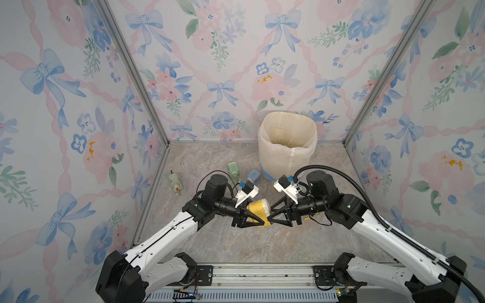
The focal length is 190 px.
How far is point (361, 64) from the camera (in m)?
0.891
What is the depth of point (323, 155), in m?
1.171
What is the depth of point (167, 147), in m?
1.236
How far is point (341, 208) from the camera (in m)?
0.499
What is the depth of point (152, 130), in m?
1.116
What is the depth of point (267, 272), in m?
0.791
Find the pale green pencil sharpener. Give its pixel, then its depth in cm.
(175, 183), 94.3 cm
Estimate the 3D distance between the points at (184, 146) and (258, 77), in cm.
62.4
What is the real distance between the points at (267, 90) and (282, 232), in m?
0.719
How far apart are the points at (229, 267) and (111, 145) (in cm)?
69.3
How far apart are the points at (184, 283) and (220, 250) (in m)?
0.180
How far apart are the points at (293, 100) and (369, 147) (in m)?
0.497
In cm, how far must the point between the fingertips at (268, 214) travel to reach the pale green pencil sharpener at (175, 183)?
53.0
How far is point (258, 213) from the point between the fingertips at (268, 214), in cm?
4.6
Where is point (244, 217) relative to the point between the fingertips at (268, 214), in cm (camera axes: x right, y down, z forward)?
-8.3, 0.0, -3.7
